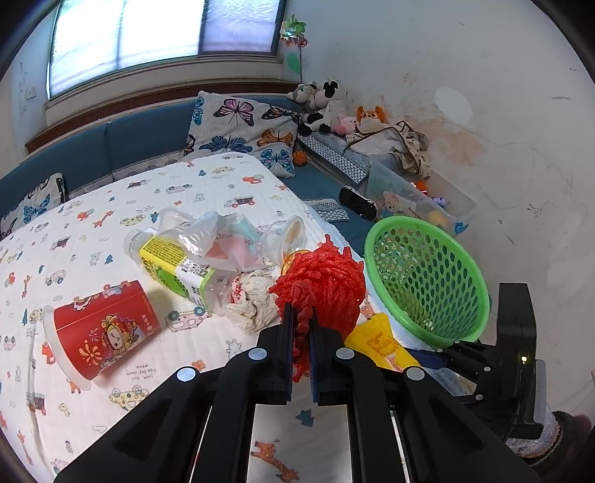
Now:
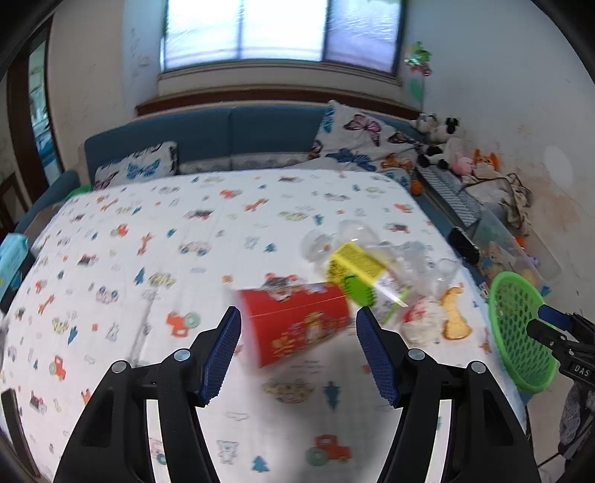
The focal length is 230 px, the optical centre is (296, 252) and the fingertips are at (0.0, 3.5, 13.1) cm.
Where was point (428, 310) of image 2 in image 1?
[248, 287]
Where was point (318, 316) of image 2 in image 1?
[112, 319]
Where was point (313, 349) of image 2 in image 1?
[140, 353]
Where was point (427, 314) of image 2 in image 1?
[247, 292]
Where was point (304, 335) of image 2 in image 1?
[106, 340]
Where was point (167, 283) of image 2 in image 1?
[40, 317]
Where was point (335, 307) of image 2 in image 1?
[135, 305]
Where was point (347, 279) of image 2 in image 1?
[158, 272]
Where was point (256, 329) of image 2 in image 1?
[61, 342]
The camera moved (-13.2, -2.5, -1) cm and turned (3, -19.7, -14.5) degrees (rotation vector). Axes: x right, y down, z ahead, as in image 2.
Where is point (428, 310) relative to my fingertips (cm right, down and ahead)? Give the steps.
Same point in image 1: (248, 287)
Lens distortion: too large to triangulate
Estimated depth ≈ 22.7 cm
Right of the camera ≈ 15.2 cm
Down from the camera ≈ 6.7 cm
From the fingertips = (right, down, depth) − fingertips = (15.2, 6.7, 22.7) − (0.0, 3.5, 13.1) = (15.2, 3.2, 9.6) cm
Between the fingers? no
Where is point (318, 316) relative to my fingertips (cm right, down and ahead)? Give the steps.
Same point in image 1: (112, 319)
Lens distortion: too large to triangulate
Estimated depth ≈ 20.2 cm
Right of the camera = (x − centre x) × depth ÷ focal length = (318 − 296) × 20.2 ÷ 230 = 1.9 cm
Down from the camera = (y − centre y) × depth ÷ focal length = (316 − 252) × 20.2 ÷ 230 = 5.6 cm
From the fingertips = (right, down, depth) − fingertips = (1.9, 5.6, 20.2) − (0.0, 3.5, 13.1) = (1.9, 2.1, 7.1) cm
Between the fingers? no
